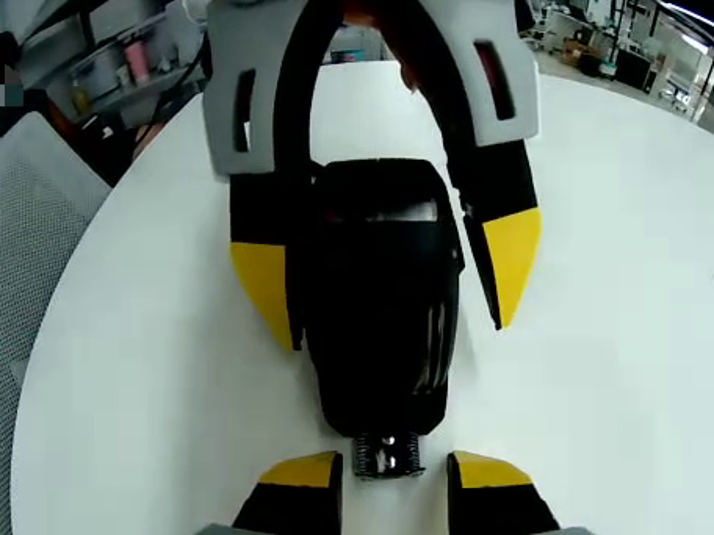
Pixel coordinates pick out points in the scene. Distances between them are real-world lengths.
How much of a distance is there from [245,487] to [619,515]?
17.0cm

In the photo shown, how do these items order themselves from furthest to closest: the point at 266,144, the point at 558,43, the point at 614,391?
the point at 558,43
the point at 614,391
the point at 266,144

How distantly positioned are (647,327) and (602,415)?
71 mm

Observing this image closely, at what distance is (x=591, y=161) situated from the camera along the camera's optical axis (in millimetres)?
250

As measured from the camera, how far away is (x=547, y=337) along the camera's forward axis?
0.475 feet

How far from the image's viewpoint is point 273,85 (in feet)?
0.275

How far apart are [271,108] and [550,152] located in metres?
0.271

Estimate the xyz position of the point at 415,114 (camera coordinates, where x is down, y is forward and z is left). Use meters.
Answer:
(-0.156, 0.307, -0.055)

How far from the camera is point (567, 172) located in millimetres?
236

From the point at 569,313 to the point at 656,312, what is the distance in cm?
7.3

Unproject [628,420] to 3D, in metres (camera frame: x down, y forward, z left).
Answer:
(0.073, 0.109, -0.131)

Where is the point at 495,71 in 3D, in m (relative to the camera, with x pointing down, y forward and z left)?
(-0.060, 0.081, -0.039)

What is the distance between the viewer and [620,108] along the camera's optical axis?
369 mm

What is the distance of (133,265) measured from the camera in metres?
0.208

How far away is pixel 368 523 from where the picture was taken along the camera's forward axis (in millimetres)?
101

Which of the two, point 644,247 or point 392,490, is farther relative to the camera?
point 644,247

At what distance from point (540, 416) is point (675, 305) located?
139 millimetres

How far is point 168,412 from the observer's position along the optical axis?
0.451 ft

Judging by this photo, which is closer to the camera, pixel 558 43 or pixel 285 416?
pixel 285 416

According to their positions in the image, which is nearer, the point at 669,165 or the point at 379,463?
the point at 379,463

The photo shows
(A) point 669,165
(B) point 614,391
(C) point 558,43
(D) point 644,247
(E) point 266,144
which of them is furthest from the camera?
(C) point 558,43

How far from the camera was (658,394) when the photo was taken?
11.2cm

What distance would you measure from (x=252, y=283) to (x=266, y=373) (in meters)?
0.056
